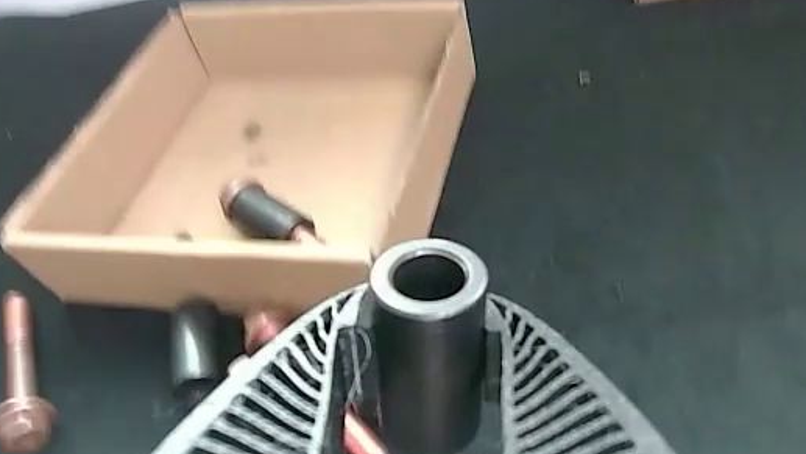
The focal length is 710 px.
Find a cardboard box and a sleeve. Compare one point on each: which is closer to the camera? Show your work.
Cardboard box: at (438, 127), depth ~ 29.8 cm
Sleeve: at (427, 367), depth ~ 11.5 cm
Depths: 11.5 < 29.8
Closer to the camera: sleeve
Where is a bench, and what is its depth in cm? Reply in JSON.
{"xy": [763, 220], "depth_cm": 26.4}
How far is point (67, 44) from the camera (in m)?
0.47
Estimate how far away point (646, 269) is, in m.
0.26
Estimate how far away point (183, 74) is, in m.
0.36
